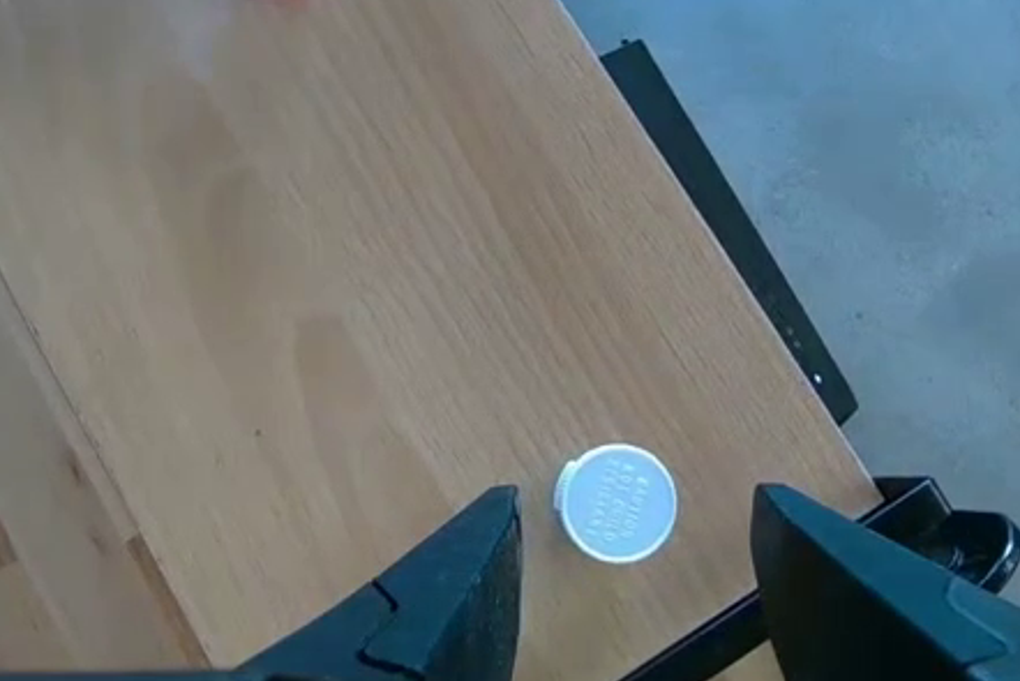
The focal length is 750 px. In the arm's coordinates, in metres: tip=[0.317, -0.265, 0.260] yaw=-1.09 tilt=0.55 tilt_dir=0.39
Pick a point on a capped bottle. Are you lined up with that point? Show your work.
Capped bottle: pixel (615, 502)
Where the gripper would land: (613, 519)
Error right in the picture ≈ 0.001 m
Error up in the picture ≈ 0.003 m
Picture right, in the arm's axes = (cos(yaw), sin(yaw)) = (cos(-1.09), sin(-1.09)) = (0.462, -0.887)
Picture up, in the arm's axes = (-sin(yaw), cos(yaw)) = (0.887, 0.462)
Move = error right · picture right + error up · picture up = 0.001 · (0.462, -0.887) + 0.003 · (0.887, 0.462) = (0.003, 0.000) m
Target = tip + move = (0.317, -0.265) + (0.003, 0.000) = (0.320, -0.265) m
Distance to move = √(0.003² + 0.000²) = 0.003 m
Lined up (within 0.02 m)? 0.003 < 0.02, so yes
